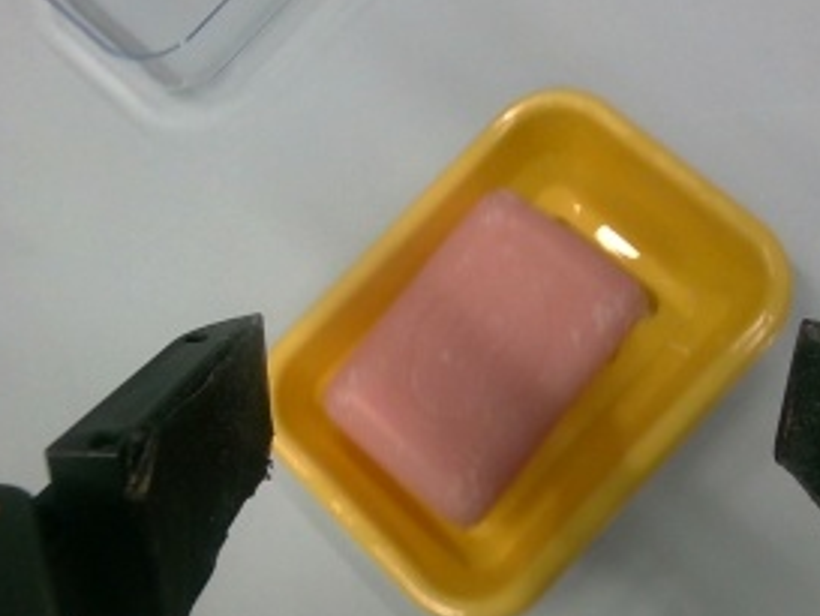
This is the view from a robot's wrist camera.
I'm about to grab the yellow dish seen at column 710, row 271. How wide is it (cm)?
12.6
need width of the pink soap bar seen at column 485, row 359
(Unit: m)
0.050
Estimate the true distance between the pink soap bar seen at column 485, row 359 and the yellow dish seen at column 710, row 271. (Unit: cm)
7.0
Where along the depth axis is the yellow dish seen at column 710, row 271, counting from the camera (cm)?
17.9
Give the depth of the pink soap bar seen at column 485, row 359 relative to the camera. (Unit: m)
0.159
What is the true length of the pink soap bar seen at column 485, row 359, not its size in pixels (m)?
0.076
